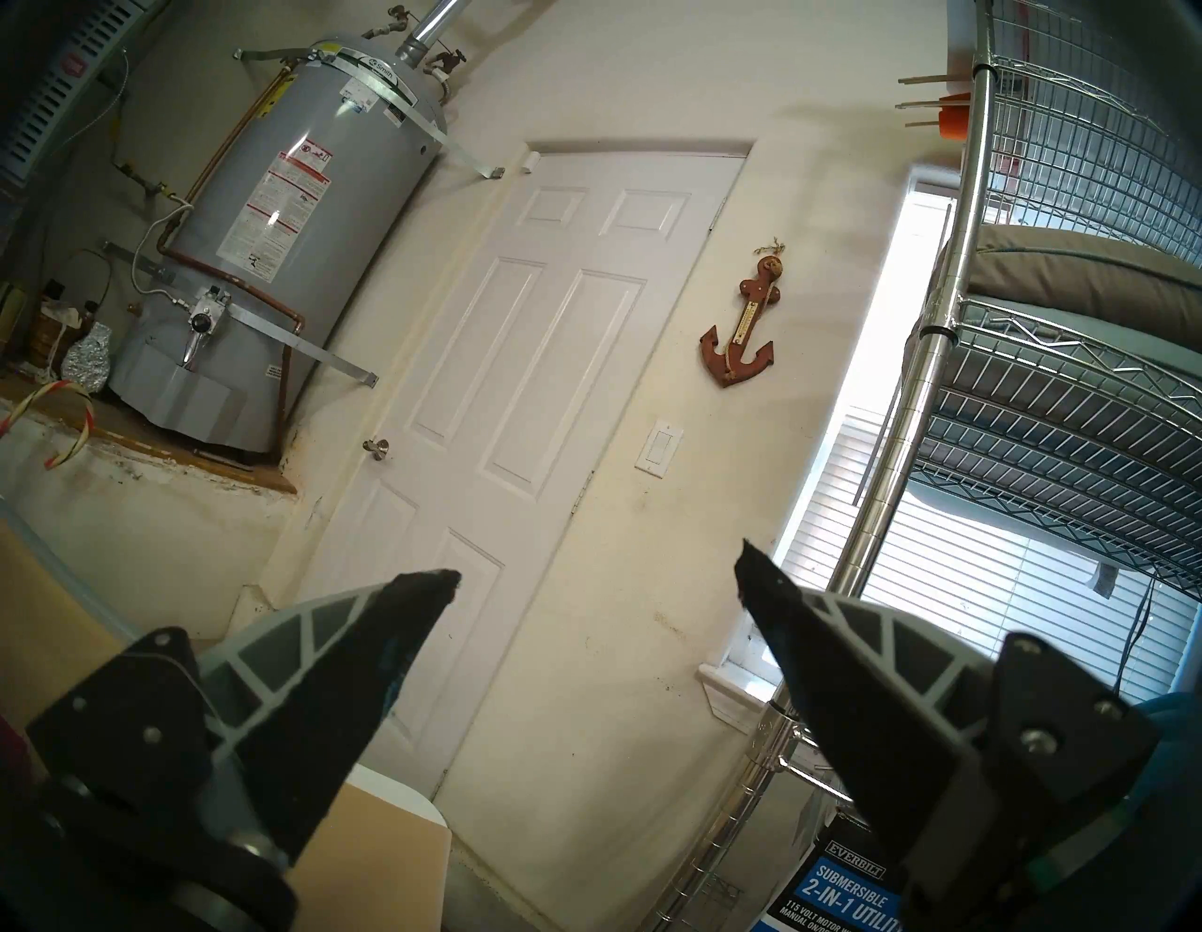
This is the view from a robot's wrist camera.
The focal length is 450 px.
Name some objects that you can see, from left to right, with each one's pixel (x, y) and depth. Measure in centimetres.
1. gray water heater: [299, 206]; 130.8 cm
2. white door: [527, 369]; 126.6 cm
3. white light switch: [661, 444]; 99.5 cm
4. brown anchor decoration: [728, 368]; 95.3 cm
5. orange plastic object: [953, 121]; 64.1 cm
6. white window blind: [981, 583]; 70.9 cm

